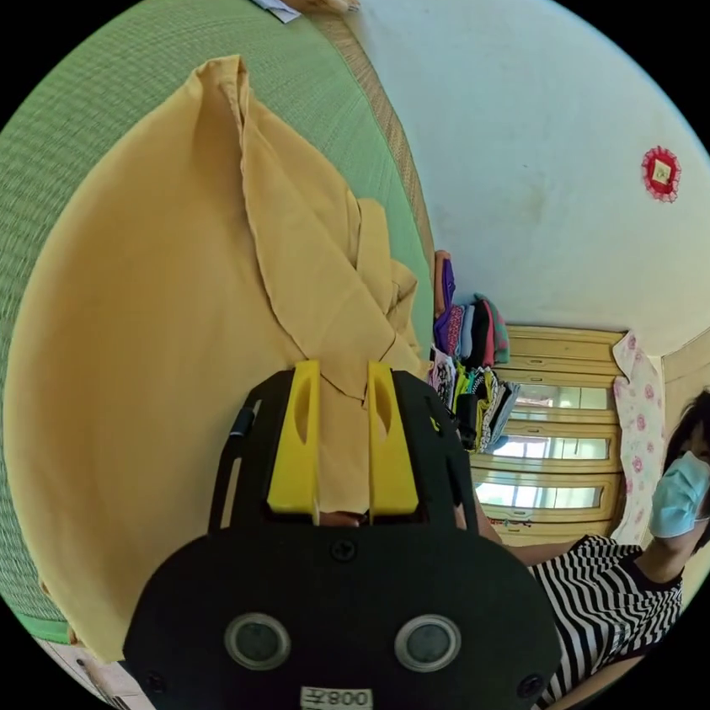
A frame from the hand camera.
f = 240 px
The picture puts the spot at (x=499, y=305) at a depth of 182 cm.
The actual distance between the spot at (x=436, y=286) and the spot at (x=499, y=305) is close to 96 cm.
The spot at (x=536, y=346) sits 186 cm from the camera.
